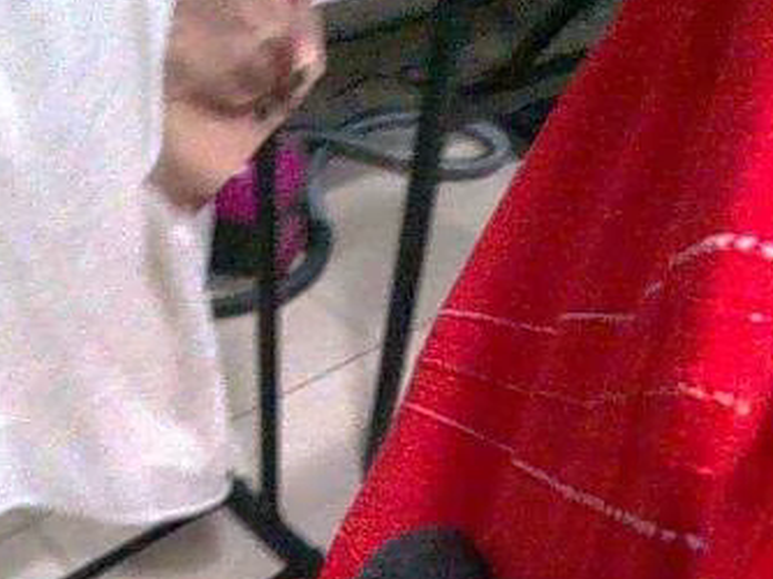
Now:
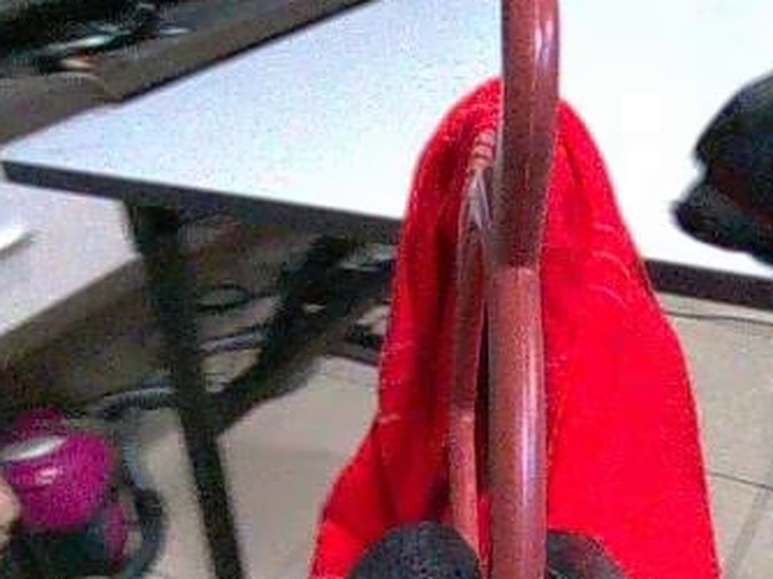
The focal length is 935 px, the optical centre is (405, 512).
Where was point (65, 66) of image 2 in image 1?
out of view
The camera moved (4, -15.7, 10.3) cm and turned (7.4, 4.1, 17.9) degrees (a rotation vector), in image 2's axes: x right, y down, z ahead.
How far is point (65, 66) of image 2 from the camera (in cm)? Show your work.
Match in image 1: out of view, so can't triangulate
Depth by eye ≈ 111.5 cm
